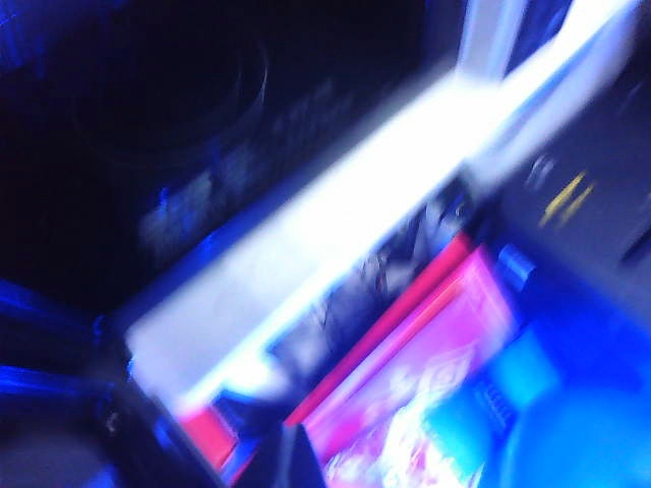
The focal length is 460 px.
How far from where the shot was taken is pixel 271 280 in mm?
370

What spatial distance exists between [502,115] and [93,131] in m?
0.340

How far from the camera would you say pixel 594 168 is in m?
0.629

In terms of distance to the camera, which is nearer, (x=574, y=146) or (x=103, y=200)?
(x=103, y=200)

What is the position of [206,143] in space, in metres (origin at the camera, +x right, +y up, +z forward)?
(-0.096, 0.077, 0.350)

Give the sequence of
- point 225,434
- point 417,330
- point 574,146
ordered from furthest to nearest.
point 574,146 > point 417,330 > point 225,434

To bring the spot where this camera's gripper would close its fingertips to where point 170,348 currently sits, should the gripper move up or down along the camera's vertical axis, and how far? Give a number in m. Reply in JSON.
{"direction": "down", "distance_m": 0.040}

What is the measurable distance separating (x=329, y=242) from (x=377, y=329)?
220 millimetres

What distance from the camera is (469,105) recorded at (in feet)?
1.294

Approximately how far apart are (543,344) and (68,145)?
594 mm

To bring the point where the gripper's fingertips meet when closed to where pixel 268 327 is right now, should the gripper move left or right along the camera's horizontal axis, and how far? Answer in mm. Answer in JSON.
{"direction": "left", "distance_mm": 44}

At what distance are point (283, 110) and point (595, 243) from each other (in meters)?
0.447

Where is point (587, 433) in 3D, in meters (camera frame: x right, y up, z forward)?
(0.278, -0.207, 0.510)

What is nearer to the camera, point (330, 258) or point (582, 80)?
point (330, 258)

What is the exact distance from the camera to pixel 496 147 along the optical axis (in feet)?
2.048

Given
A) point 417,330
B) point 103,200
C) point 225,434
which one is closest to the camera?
point 103,200

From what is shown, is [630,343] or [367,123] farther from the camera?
[630,343]

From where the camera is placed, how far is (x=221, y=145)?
34.9 centimetres

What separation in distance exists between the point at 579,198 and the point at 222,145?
48.7 centimetres

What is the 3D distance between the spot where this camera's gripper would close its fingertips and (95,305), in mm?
256

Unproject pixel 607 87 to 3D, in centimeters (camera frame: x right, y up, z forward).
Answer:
(39.9, 23.0, 67.7)

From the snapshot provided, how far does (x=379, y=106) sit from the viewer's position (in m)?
0.359

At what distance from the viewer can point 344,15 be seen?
1.230 ft

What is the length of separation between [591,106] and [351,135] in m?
0.485

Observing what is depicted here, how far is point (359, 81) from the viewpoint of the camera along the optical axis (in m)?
0.363

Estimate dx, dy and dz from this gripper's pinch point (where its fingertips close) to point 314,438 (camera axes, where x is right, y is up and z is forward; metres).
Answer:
(-0.014, -0.196, 0.464)

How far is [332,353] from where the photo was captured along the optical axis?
25.35 inches
